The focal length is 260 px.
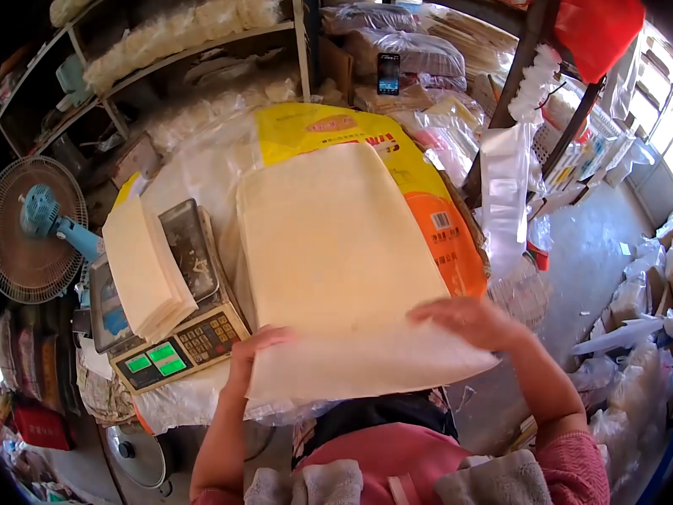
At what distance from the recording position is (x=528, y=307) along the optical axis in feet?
2.799

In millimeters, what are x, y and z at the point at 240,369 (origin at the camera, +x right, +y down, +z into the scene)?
(-134, 163, 319)

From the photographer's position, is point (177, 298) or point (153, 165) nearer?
point (177, 298)

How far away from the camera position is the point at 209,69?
1058 millimetres

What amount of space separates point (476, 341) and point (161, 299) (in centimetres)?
42.9

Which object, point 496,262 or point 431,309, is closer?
point 431,309

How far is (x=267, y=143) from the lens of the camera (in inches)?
26.74

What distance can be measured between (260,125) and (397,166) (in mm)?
441

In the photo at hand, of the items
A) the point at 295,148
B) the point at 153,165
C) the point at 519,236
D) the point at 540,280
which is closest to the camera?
the point at 519,236

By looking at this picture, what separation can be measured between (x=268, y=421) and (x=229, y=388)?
162 mm

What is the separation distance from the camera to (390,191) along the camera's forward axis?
0.510m

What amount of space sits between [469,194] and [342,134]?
384mm

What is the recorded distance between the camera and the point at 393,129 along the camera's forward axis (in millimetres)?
690

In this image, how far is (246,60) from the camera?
112.9cm

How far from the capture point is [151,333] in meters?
0.331

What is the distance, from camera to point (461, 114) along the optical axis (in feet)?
2.338

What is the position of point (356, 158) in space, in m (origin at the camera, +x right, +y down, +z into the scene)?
(0.047, -0.219, 0.577)

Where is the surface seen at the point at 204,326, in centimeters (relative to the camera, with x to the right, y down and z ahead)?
(-23.6, 13.2, 40.9)

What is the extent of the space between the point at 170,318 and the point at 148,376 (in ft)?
0.642

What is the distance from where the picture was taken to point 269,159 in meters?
0.640

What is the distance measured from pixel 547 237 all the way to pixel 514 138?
1.230 meters

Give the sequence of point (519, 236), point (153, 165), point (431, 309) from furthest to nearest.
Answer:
point (153, 165)
point (519, 236)
point (431, 309)

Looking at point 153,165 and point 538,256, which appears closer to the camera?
point 153,165
